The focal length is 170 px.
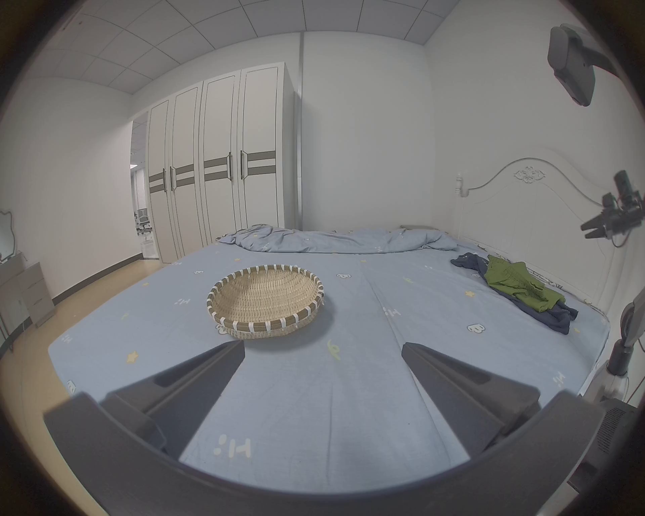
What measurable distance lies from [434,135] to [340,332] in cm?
229.7

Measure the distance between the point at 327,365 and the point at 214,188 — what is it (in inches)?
63.96

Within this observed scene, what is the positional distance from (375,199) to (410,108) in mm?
1164

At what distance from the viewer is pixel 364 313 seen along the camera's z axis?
43.1 cm

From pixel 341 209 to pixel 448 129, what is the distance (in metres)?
1.426

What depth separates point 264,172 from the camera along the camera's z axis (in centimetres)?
127.8

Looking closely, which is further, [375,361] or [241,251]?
[241,251]

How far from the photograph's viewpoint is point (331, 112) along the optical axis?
4.951 ft

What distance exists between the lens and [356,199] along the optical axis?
1829 millimetres

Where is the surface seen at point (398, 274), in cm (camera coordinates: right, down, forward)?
(29.6, 6.5, 65.2)

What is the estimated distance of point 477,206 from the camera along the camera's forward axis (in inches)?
40.99

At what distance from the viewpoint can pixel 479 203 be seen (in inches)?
39.61

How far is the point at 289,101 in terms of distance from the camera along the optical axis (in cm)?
125.6

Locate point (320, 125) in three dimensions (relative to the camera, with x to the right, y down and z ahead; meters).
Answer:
(-0.032, -1.398, 1.560)

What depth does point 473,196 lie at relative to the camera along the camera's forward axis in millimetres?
1068

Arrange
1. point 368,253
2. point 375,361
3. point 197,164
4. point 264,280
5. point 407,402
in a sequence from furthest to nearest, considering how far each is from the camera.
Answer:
1. point 197,164
2. point 368,253
3. point 264,280
4. point 375,361
5. point 407,402

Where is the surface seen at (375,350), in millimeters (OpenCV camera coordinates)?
(105, 184, 315)

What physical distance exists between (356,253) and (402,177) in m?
1.394

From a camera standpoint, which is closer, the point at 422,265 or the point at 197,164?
the point at 422,265

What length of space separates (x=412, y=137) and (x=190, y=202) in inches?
93.61

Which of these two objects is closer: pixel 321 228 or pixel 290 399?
pixel 290 399

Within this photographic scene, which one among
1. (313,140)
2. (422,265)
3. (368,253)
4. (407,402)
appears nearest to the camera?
(407,402)

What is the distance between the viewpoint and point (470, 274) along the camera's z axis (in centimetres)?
62.9
